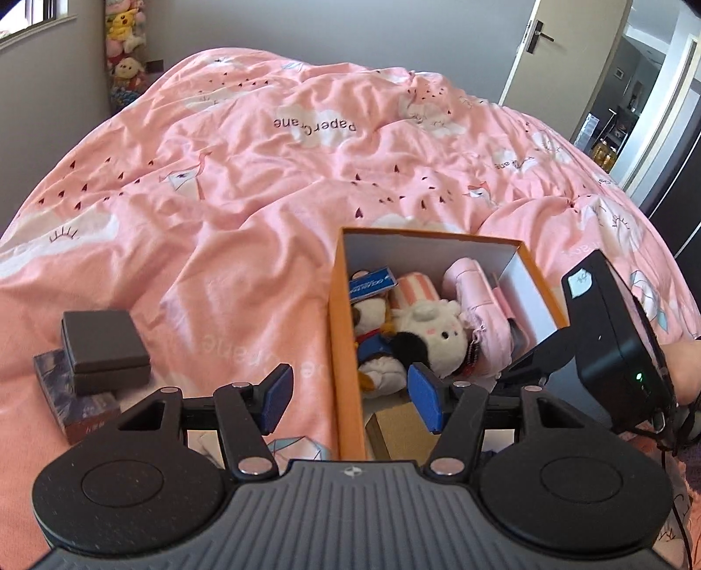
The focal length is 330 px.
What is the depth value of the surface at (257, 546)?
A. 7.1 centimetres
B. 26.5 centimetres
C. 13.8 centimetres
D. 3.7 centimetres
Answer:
D.
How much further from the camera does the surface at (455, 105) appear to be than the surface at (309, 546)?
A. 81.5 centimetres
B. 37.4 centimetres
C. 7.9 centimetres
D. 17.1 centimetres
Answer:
A.
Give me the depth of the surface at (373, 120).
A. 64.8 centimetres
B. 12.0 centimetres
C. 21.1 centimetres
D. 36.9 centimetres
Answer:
A.
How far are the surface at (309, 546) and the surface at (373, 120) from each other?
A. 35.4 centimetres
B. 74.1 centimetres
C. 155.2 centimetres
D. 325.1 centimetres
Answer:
B.
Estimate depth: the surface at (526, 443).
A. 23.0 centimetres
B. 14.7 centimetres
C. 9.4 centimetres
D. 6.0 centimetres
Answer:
D.
